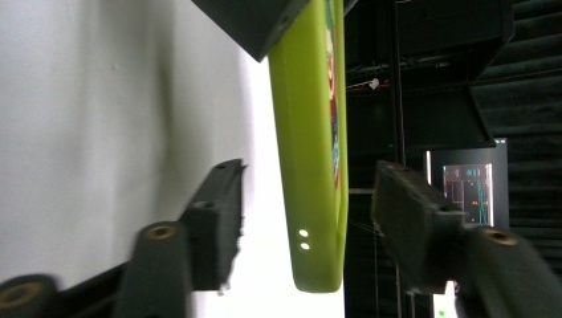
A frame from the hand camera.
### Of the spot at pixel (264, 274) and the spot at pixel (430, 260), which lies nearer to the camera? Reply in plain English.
The spot at pixel (430, 260) is closer.

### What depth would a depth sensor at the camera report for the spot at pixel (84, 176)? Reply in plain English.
The depth is 10.0 cm.

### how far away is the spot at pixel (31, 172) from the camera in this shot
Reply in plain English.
I'd say 8.5 cm.

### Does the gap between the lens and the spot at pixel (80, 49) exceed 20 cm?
No.

